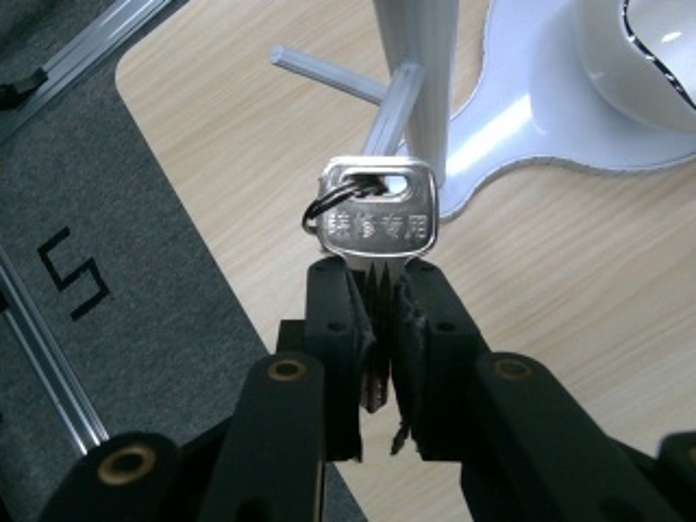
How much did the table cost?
Can't tell from the photo
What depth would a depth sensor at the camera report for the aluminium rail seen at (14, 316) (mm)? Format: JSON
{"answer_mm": 1055}
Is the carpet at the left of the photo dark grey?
Yes, the carpet is dark grey.
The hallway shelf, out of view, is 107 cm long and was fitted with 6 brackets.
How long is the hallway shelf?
107 cm
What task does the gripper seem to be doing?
Hanging a key on a rack
